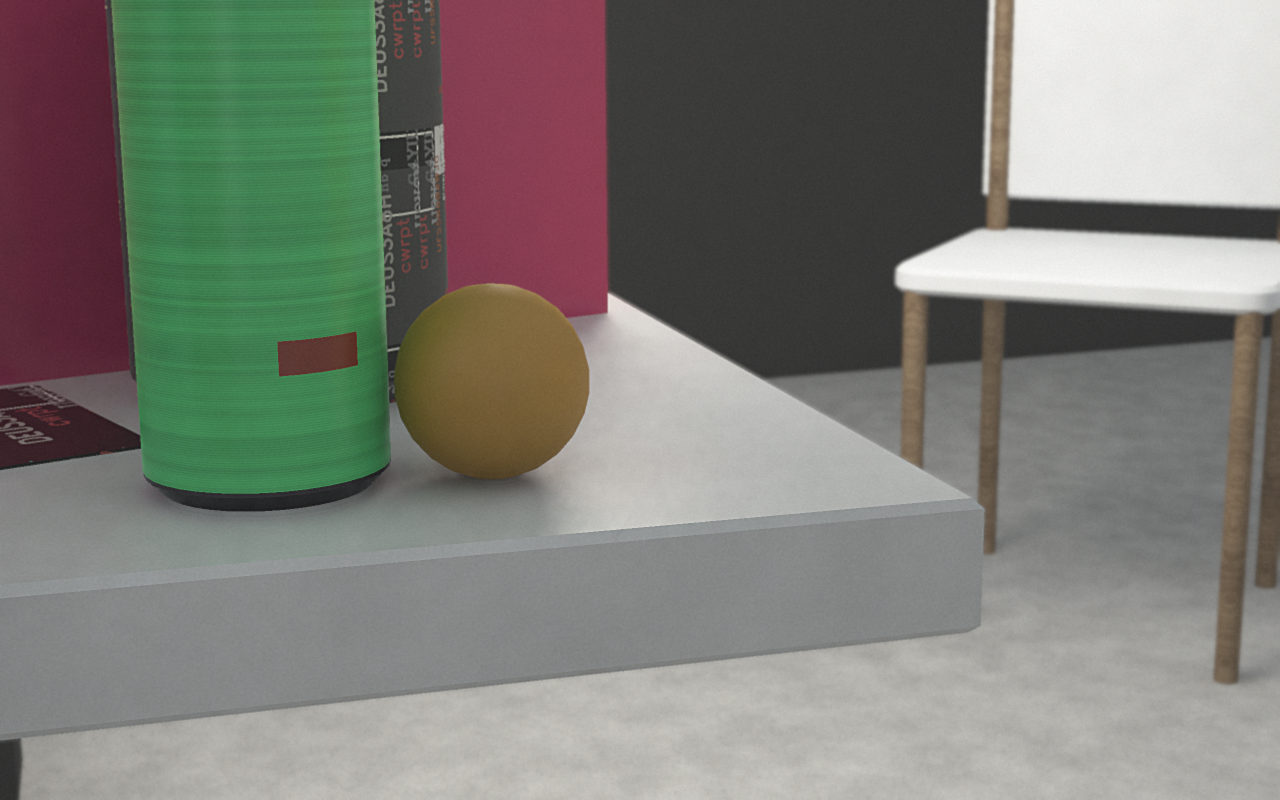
The offset in depth of point column 1113, row 661 relative to the ball at column 491, row 381 is 5.9 feet.
Taking depth into account, point column 1130, row 585 and the ball at column 491, row 381 are 7.2 feet apart.
The distance between the lens and point column 613, row 33 is 11.6 feet.
Between point column 895, row 159 and point column 510, row 520, the object deeper in the scene is point column 895, row 159.
